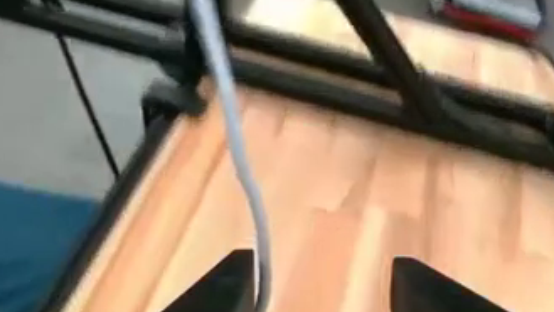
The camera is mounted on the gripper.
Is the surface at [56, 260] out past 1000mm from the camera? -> No
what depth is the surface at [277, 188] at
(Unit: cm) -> 46.1cm
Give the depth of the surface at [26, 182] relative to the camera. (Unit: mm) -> 1339mm
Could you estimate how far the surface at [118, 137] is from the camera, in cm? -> 146.8cm
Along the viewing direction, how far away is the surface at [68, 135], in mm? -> 1454mm
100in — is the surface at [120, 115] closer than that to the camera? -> Yes
